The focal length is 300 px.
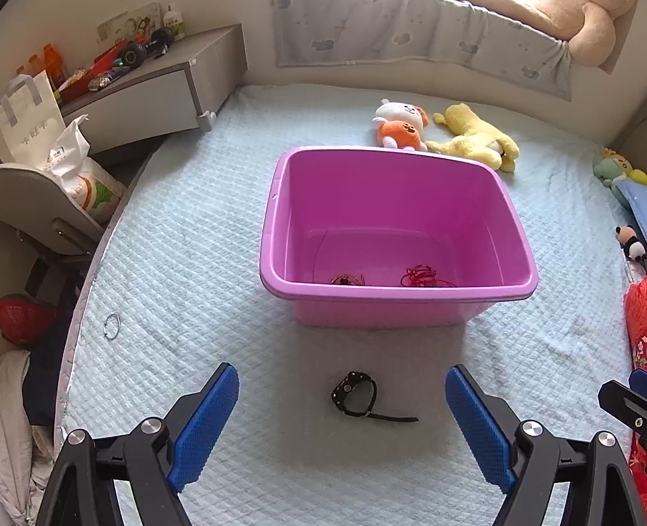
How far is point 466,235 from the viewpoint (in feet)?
1.679

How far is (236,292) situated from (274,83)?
85.4 centimetres

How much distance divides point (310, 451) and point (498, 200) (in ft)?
1.617

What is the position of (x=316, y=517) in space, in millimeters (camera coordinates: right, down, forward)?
(-18, 375, 315)

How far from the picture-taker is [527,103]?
0.854 meters

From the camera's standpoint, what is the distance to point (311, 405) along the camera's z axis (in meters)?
0.412

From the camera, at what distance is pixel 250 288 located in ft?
1.693

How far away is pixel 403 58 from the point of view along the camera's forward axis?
0.826 m

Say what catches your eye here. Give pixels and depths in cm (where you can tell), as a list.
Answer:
- grey nightstand (151, 88): 55.3 cm
- red string bracelet (422, 275)
- thin silver ring bracelet (112, 324)
- pink plastic bin (467, 226): 50.5 cm

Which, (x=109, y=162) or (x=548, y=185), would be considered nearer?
(x=548, y=185)

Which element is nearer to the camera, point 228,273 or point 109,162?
point 228,273

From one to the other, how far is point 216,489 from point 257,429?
0.130m

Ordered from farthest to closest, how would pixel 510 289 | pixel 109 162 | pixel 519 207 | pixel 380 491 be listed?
1. pixel 109 162
2. pixel 519 207
3. pixel 380 491
4. pixel 510 289

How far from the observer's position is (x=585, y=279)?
0.519 m

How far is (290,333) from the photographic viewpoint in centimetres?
47.4

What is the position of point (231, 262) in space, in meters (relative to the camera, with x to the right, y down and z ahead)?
(-0.177, -0.003, 0.546)

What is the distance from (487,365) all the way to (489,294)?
211 mm

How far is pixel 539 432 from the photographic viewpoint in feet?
0.193
